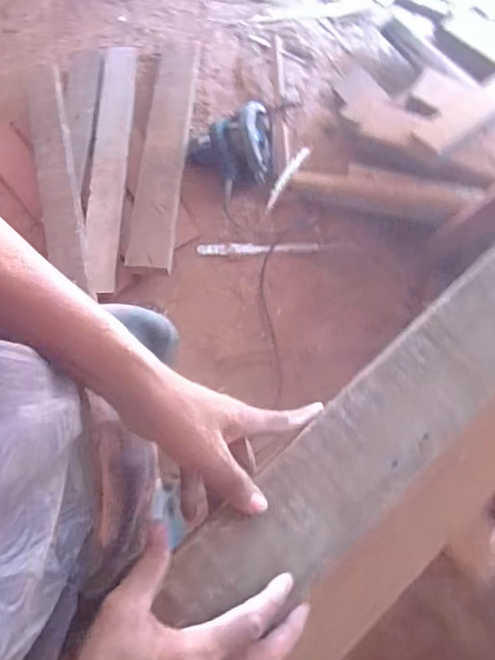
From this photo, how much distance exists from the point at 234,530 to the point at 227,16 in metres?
1.432

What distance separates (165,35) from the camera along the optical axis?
1420 mm

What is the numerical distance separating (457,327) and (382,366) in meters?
0.080

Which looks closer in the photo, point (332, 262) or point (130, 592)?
point (130, 592)

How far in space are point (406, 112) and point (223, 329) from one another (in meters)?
0.691

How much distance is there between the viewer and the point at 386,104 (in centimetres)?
122.9

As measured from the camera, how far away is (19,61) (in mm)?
1358

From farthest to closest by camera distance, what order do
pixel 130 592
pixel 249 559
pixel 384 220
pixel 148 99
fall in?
pixel 148 99, pixel 384 220, pixel 249 559, pixel 130 592

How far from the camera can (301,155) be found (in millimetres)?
1289

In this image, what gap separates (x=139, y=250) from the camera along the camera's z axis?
1.219m

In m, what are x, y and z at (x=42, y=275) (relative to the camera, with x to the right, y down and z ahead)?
(-0.146, -0.043, 0.370)

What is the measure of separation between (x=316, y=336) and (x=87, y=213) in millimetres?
641

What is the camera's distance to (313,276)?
1.314 meters

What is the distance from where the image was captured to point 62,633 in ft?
1.201

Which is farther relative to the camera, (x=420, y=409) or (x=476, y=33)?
(x=476, y=33)

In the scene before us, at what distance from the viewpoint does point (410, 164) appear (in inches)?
46.02

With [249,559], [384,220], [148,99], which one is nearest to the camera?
[249,559]

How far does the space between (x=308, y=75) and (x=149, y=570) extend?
4.448 ft

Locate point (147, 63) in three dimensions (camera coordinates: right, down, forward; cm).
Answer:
(-28.3, -76.4, 136.9)

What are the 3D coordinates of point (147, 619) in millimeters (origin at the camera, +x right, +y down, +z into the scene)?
(-68, 185, 393)

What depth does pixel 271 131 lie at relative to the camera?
4.415ft

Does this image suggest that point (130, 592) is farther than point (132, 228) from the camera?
No

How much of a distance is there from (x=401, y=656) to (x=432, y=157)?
0.950 m
